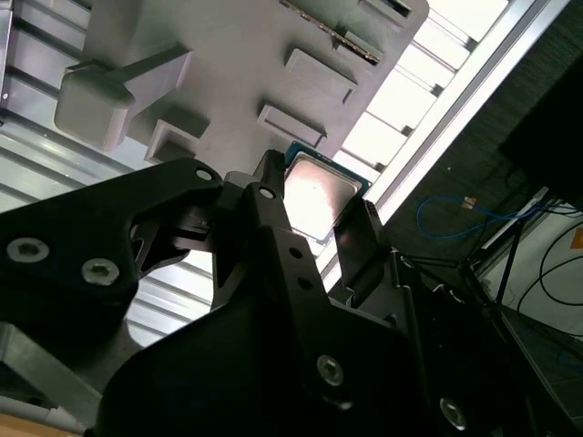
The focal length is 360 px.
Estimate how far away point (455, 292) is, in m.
0.116
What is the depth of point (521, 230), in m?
1.121
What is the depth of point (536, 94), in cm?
111.3
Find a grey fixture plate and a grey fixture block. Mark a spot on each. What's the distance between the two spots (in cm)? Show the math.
Grey fixture plate: pixel (243, 43), depth ≈ 27.3 cm
Grey fixture block: pixel (274, 118), depth ≈ 29.4 cm
Offset across the image ≈ 5.7 cm
Depth offset = 29.4 - 27.3 = 2.1 cm
Total distance = sqrt(offset across the image^2 + depth offset^2) = sqrt(5.7^2 + 2.1^2) = 6.1 cm
